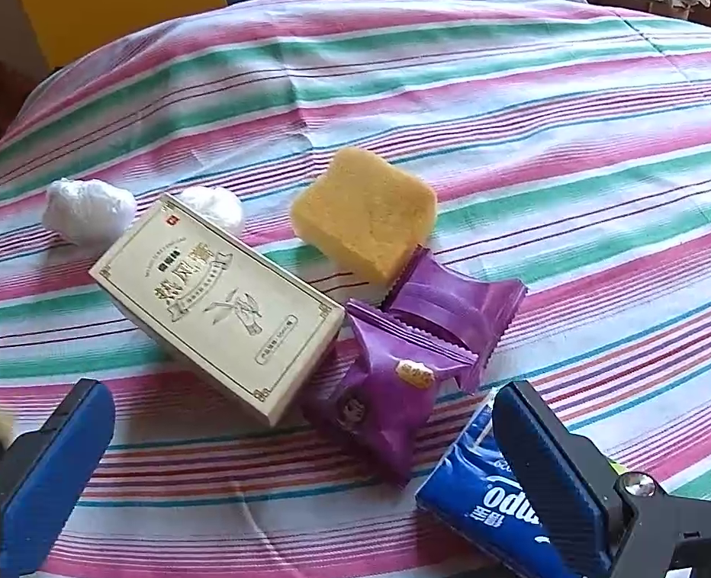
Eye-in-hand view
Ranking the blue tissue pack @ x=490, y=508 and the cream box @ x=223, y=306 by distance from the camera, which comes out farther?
the cream box
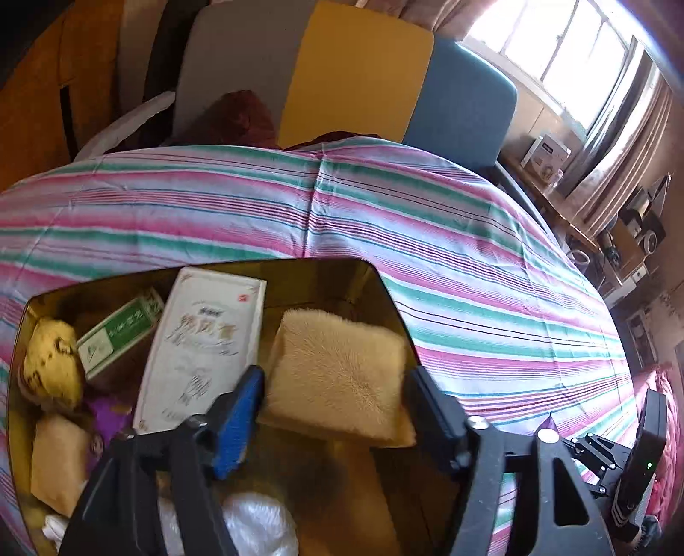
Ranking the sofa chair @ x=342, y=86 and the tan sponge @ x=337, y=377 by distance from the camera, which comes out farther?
the sofa chair
